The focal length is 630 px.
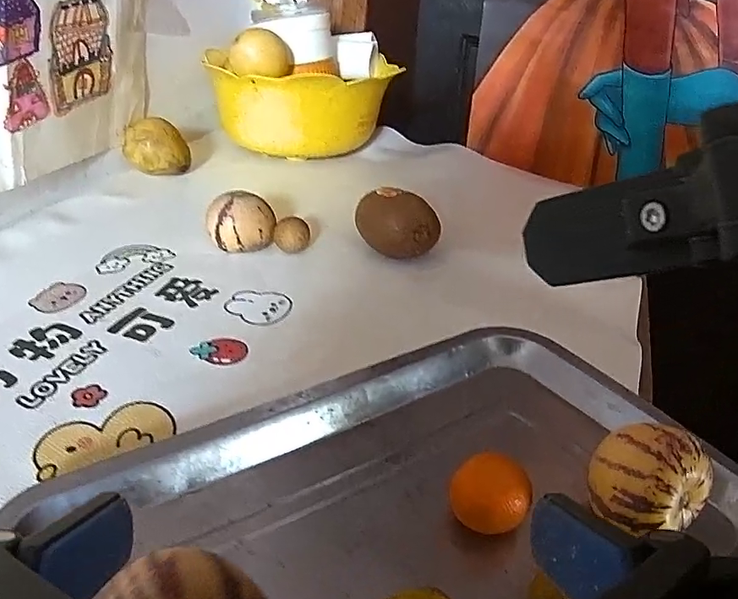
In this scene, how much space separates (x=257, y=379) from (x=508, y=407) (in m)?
0.13

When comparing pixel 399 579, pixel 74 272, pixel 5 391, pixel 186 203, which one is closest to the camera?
pixel 399 579

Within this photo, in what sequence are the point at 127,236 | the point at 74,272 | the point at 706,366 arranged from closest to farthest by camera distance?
1. the point at 74,272
2. the point at 127,236
3. the point at 706,366

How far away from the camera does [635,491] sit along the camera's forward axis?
218mm

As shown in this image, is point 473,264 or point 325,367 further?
point 473,264

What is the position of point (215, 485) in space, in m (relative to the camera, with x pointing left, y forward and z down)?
(0.065, 0.252, 0.078)

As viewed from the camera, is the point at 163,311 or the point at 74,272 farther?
the point at 74,272

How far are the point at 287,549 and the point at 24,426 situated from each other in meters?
0.15

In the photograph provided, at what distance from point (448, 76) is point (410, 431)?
0.76m

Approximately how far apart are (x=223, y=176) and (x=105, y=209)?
12.9cm

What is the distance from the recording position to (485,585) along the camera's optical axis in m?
0.22

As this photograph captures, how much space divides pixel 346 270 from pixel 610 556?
0.36m

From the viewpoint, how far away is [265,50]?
55.6 cm

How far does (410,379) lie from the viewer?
0.32 m

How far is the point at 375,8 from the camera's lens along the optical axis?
750mm

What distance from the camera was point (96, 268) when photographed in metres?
0.42

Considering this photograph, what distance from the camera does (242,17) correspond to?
0.70m

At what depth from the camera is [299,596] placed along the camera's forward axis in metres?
0.21

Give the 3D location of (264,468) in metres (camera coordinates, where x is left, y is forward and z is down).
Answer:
(0.045, 0.264, 0.073)

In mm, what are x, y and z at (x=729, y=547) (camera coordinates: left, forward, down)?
(-166, 235, 108)

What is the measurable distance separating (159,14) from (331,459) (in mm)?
519

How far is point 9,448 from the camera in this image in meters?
0.26

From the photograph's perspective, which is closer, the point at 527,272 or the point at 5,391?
the point at 5,391
